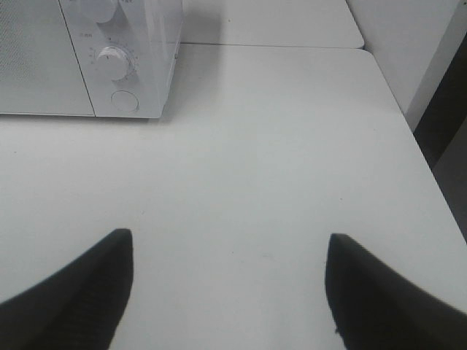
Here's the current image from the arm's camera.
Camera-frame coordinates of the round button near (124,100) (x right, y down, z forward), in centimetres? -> (-14.1, -8.0, 47.4)
